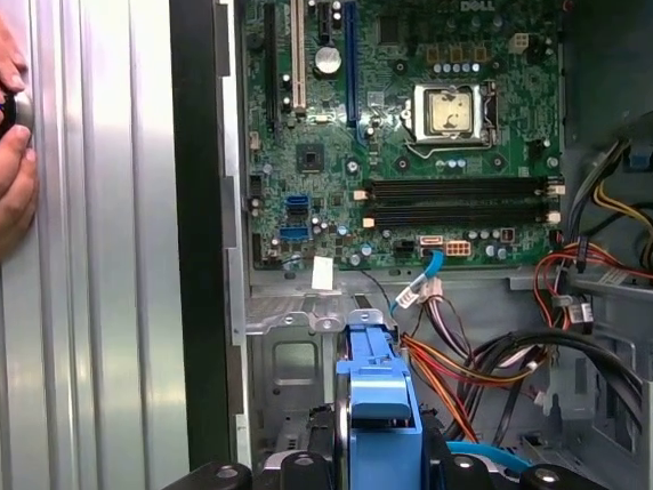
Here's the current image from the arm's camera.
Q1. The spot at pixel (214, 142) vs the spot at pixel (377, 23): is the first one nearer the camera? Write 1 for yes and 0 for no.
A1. 1

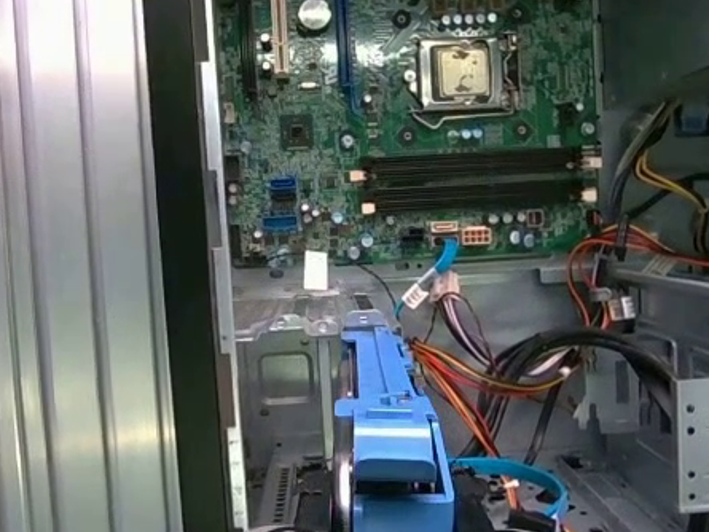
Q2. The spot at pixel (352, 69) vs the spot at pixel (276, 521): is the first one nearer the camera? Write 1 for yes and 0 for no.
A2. 0

